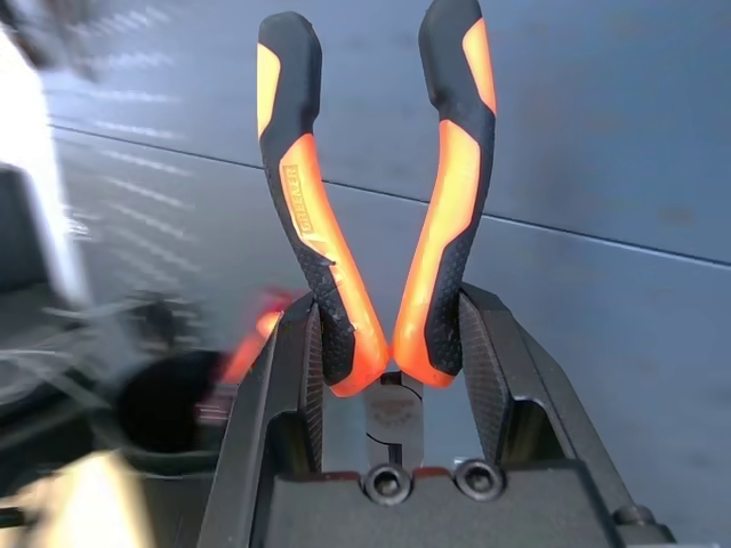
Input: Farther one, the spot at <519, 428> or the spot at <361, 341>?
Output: The spot at <361, 341>.
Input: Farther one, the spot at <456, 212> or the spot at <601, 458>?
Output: The spot at <456, 212>.
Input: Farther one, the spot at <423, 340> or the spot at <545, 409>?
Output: The spot at <423, 340>.
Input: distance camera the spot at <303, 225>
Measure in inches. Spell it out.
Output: Four inches.
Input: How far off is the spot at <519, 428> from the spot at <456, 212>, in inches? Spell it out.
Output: Two inches.
